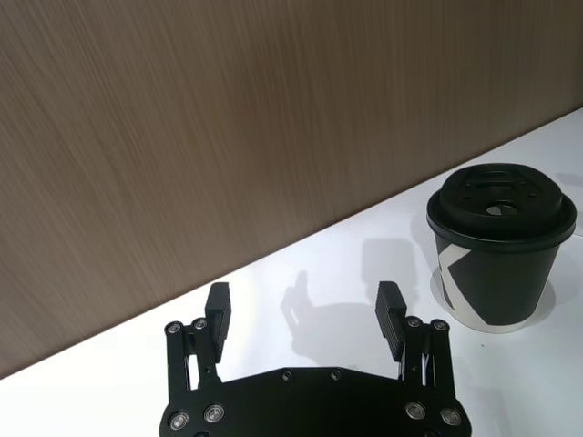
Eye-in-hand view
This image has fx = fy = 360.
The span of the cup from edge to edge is 8.9 centimetres.
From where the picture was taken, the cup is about 22.5 centimetres away.
